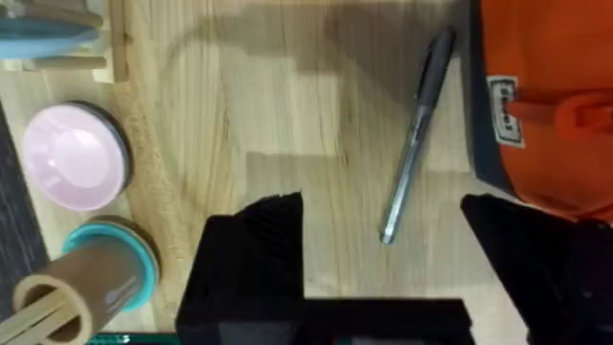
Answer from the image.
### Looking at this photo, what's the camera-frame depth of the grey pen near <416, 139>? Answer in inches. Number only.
8.9

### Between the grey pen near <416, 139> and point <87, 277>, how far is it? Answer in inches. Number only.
9.3

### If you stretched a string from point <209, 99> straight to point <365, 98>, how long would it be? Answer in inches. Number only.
4.2

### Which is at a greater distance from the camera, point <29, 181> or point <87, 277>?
point <29, 181>

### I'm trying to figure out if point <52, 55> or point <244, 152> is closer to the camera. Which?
point <52, 55>

